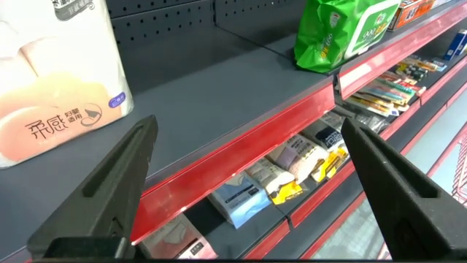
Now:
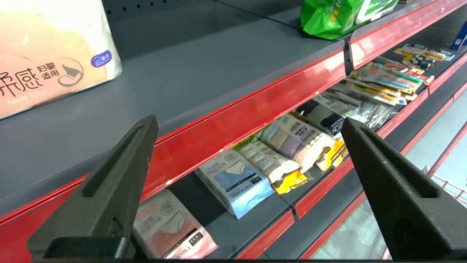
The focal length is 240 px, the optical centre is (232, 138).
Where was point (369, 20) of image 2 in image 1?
[357, 54]
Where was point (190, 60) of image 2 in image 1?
[194, 95]
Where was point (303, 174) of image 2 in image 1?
[298, 185]
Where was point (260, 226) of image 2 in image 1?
[258, 235]
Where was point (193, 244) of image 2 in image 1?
[194, 253]
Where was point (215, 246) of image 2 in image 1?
[215, 255]
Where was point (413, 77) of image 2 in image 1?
[406, 87]
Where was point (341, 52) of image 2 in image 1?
[330, 86]
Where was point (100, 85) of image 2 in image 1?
[115, 122]
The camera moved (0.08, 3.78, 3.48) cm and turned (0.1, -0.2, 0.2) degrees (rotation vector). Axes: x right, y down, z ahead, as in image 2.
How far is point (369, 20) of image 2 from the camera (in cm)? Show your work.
Same point in image 1: (357, 54)
Lens distortion: small
With the camera's turn undone = (357, 54) rotated by (-0.1, 0.2, -0.2) degrees = (358, 54)
Shift in y = 54 − 20 = 34 px
Pixels from centre = 54 − 138 = -84 px
Depth = (focal length × move down − pixels from centre × move ahead) / shift = (240 × 3.78 − (-84) × 3.48) / 34 = (907.2 − (-292.32)) / 34 = 1199.52 / 34 = 35.3 cm
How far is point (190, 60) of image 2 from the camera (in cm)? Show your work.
Same point in image 1: (194, 95)
Lens distortion: small
With the camera's turn undone = (194, 95) rotated by (-0.1, 0.2, -0.2) degrees = (195, 96)
Shift in y = 96 − 60 = 36 px
Pixels from centre = 96 − 138 = -42 px
Depth = (focal length × move down − pixels from centre × move ahead) / shift = (240 × 3.78 − (-42) × 3.48) / 36 = (907.2 − (-146.16)) / 36 = 1053.36 / 36 = 29.3 cm
